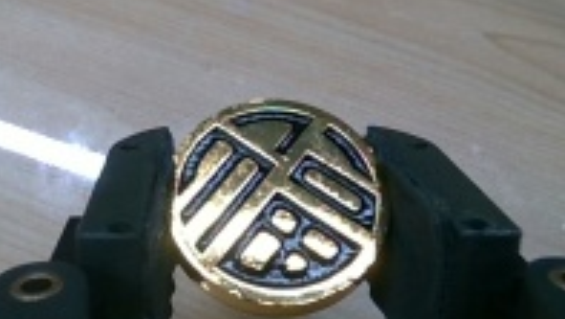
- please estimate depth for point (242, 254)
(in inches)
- Approx. 3.3 inches
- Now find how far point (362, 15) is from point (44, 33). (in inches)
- Approx. 3.4 inches
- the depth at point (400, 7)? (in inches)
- Approx. 6.9 inches
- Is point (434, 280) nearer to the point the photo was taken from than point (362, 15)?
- Yes
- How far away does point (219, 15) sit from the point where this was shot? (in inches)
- Approx. 6.5 inches
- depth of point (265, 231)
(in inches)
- Approx. 3.4 inches
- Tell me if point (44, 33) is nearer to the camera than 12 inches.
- Yes
